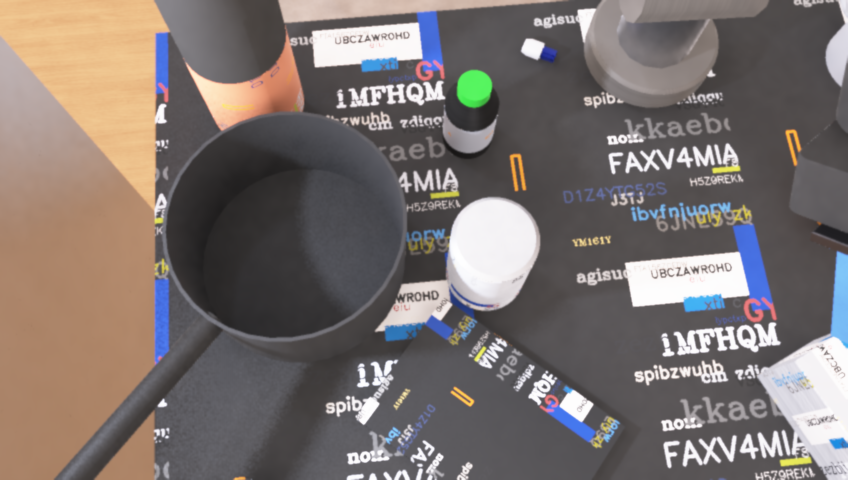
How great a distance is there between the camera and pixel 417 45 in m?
0.841

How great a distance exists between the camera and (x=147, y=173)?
67.49 inches

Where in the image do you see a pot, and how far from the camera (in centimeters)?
[272,254], 76.3 centimeters

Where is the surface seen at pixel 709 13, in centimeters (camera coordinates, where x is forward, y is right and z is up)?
(69.2, 24.6, 19.5)

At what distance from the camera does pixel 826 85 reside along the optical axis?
0.834 m

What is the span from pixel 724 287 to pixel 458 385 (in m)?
0.273

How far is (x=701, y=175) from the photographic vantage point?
0.800 meters

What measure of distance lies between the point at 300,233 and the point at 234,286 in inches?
3.13

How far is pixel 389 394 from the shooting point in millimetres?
717

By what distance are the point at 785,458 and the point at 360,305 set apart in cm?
40.6

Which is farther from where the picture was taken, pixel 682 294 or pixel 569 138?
pixel 569 138

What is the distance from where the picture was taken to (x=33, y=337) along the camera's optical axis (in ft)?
2.783

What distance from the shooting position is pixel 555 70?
834 mm

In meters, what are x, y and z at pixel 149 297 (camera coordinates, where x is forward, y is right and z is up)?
(1.266, -0.434, -0.091)

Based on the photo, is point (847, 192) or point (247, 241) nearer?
point (847, 192)

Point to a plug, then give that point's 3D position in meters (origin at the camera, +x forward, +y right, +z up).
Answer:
(538, 50), at (0.828, 0.118, 0.196)

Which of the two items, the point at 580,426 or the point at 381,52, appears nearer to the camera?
the point at 580,426

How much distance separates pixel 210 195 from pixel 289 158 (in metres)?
0.083

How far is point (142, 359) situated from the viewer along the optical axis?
1.203 meters
